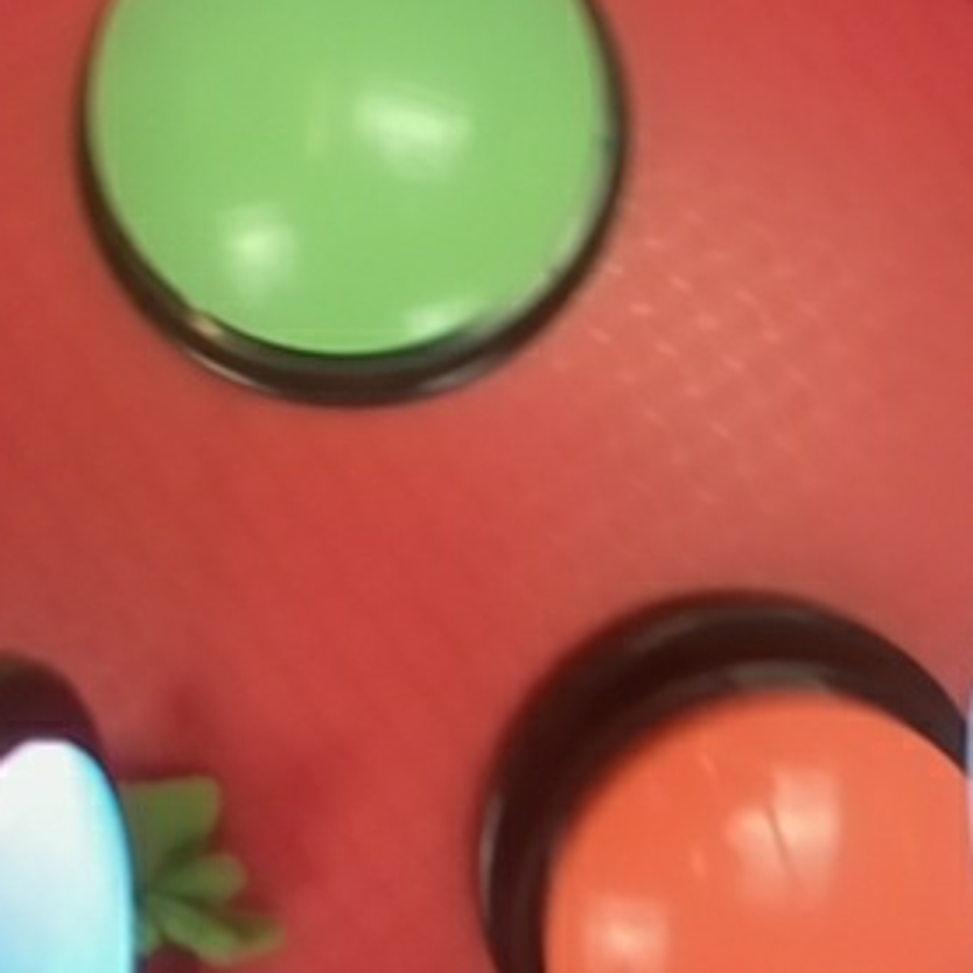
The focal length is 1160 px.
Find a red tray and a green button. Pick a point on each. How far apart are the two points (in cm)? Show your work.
Red tray: at (820, 379), depth ≈ 19.9 cm
Green button: at (355, 134), depth ≈ 15.5 cm
Gap across the image ≈ 8.0 cm
Depth gap = 19.9 − 15.5 = 4.4 cm
Straight-line distance = √(gap across the image² + depth gap²) = √(8.0² + 4.4²) = 9.1 cm
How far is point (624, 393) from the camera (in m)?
0.194
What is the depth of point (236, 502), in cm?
18.6
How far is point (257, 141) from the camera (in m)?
0.154
